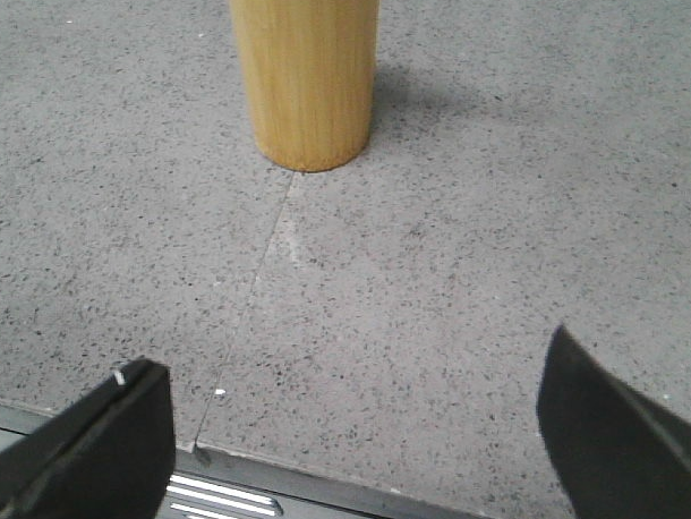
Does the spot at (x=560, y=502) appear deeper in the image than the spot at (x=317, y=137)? no
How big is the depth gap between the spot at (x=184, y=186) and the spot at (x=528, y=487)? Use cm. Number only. 9.4
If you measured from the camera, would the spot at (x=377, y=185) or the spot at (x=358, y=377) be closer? spot at (x=358, y=377)
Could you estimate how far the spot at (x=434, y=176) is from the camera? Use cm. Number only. 35.8
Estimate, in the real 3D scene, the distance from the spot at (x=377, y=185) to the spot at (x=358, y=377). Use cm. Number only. 12.8
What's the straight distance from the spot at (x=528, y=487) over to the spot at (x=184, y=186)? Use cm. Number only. 25.6
